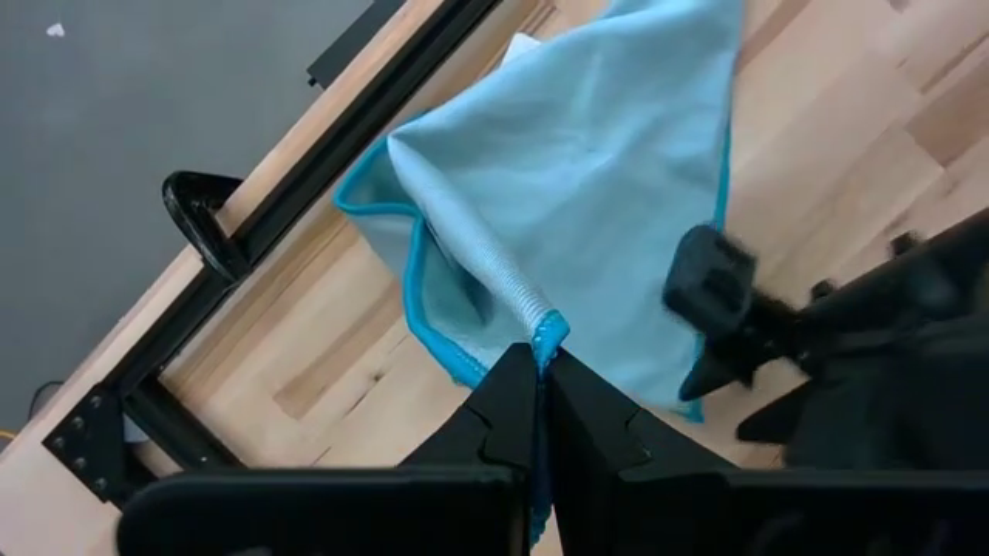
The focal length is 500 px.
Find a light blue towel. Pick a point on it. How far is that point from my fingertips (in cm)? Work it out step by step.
Where the fingertips would meet: at (544, 370), depth ≈ 11.0 cm
Light blue towel: at (523, 201), depth ≈ 31.4 cm
Forward = object depth - fingertip depth = 31.4 - 11.0 = 20.4 cm
Right of the fingertips ≈ 0.6 cm
Down from the fingertips ≈ -7.0 cm
Total distance = √(forward² + right² + down²) = √(20.4² + 0.6² + (-7.0)²) = 21.6 cm
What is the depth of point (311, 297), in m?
0.339
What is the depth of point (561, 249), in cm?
31.9
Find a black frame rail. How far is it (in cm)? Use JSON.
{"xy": [84, 440], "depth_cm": 34.8}
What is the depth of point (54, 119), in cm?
120.8
